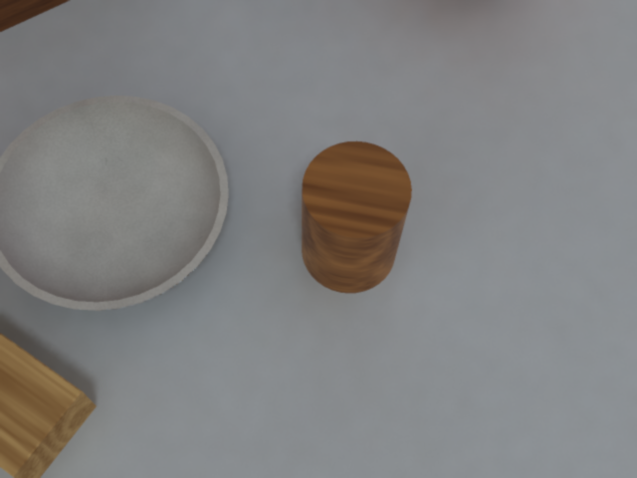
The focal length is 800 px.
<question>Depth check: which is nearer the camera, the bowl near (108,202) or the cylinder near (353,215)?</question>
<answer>the cylinder</answer>
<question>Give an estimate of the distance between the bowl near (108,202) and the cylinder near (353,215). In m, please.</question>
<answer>0.106 metres</answer>
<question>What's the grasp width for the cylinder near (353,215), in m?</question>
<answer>0.035 metres</answer>
